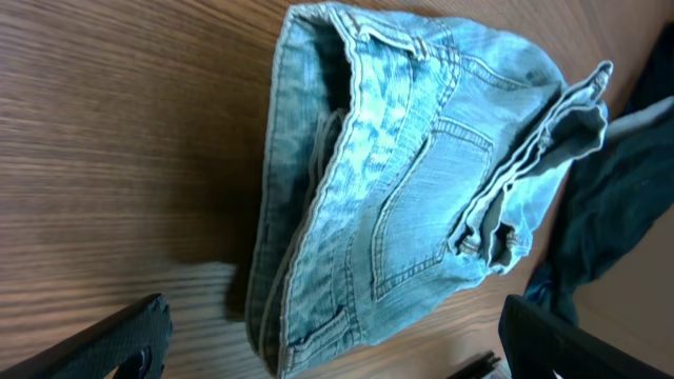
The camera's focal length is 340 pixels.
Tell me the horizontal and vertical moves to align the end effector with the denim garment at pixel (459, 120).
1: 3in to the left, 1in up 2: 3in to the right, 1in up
2
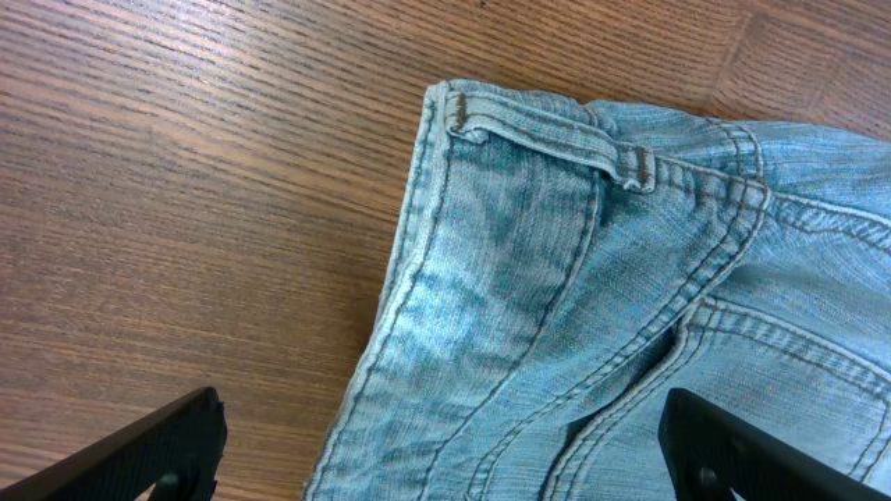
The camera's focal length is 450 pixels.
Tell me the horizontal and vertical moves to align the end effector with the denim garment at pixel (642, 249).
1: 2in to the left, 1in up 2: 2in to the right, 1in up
2
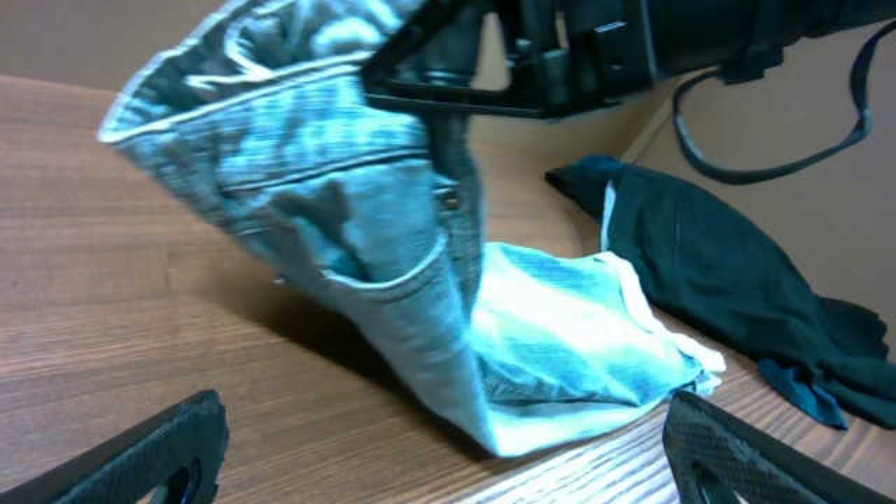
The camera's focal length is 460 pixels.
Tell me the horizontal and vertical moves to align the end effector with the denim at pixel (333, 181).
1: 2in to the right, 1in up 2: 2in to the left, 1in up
2
